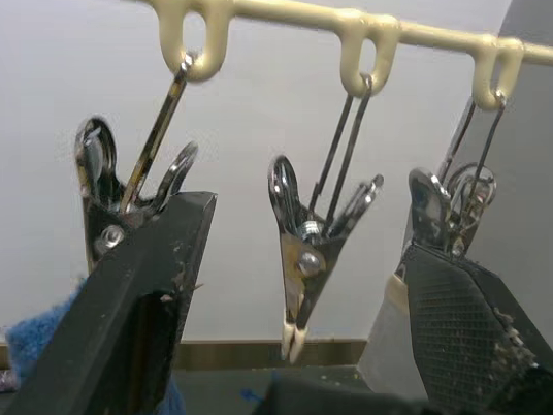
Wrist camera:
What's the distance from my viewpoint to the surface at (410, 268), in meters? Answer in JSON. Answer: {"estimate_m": 0.101}
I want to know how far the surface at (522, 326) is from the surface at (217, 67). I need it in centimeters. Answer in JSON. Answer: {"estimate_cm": 12.4}
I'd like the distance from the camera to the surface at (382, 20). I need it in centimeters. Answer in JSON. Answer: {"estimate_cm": 14.6}
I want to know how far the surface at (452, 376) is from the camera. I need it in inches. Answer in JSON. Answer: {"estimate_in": 3.0}
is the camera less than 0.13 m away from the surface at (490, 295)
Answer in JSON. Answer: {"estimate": true}
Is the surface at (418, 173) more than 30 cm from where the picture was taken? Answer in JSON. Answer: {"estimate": false}
